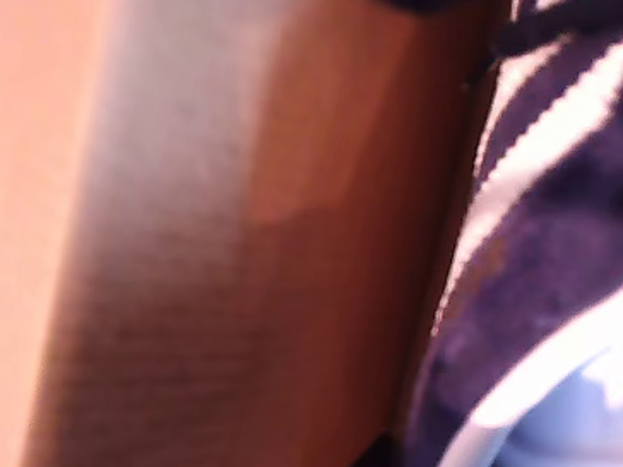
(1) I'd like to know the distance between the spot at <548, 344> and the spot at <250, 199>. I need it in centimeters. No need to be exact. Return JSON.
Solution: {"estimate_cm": 5}
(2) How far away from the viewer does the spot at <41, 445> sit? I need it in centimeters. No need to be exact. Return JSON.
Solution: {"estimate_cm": 10}
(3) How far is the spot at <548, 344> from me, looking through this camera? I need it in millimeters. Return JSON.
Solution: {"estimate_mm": 77}
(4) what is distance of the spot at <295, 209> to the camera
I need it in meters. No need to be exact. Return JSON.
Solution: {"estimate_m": 0.12}
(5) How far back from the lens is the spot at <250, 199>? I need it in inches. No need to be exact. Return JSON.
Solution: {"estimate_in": 4}
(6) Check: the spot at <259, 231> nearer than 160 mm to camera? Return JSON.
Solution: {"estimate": true}
